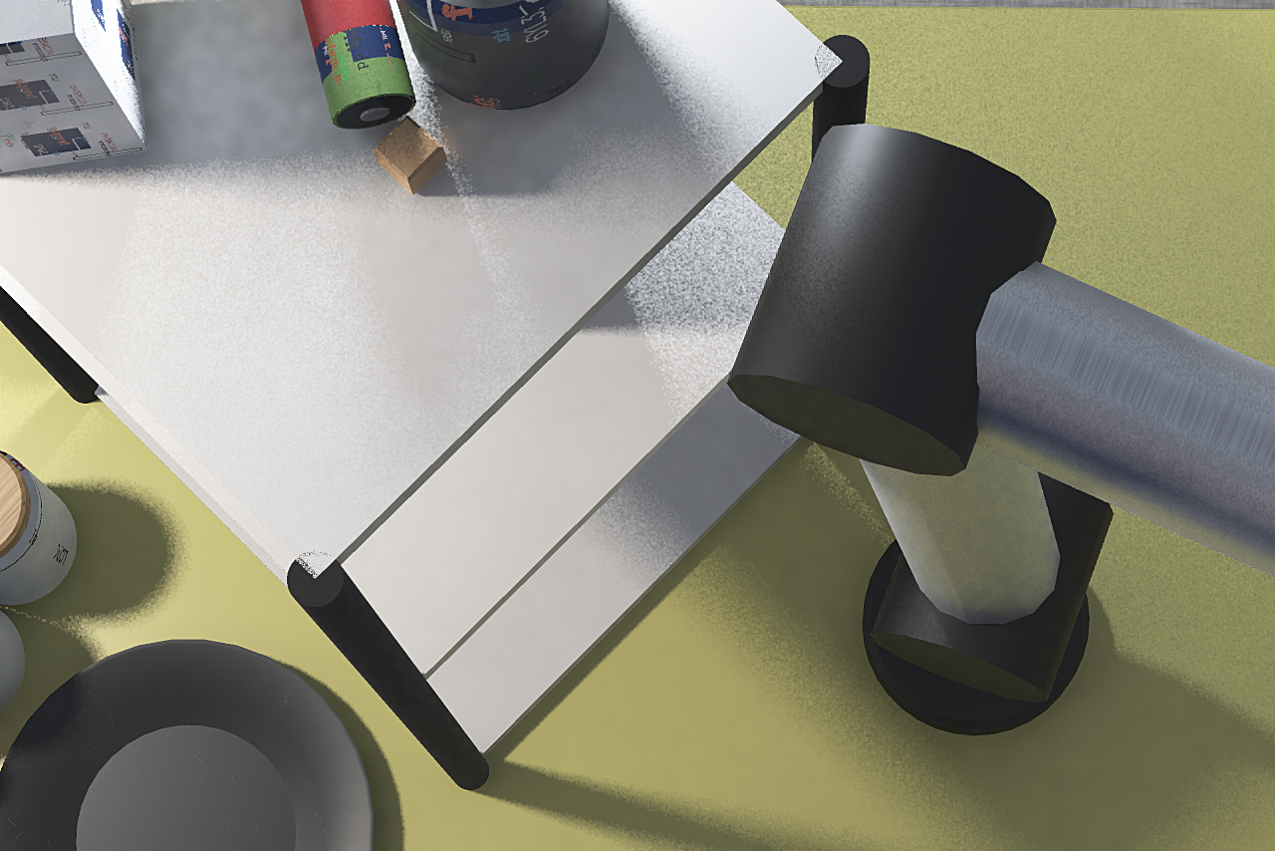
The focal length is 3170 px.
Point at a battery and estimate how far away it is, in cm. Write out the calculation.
Location: (360, 61)
Edge pixels: (318, 68), (402, 46)
Size in the image = √((402 − 318)² + (68 − 46)²) = 87 px
Physical size ≈ 3.3 cm
Depth = focal length × physical size ÷ size in the image = 3170 × 3.3 ÷ 87 = 120.2 cm
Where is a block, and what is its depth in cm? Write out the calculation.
Location: (409, 154)
Edge pixels: (388, 134), (432, 175)
Size in the image = √((432 − 388)² + (175 − 134)²) = 60 px
Physical size ≈ 2.3 cm
Depth = focal length × physical size ÷ size in the image = 3170 × 2.3 ÷ 60 = 121.5 cm
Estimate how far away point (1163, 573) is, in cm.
178.8
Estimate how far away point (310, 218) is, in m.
1.21
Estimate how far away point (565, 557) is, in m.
1.79
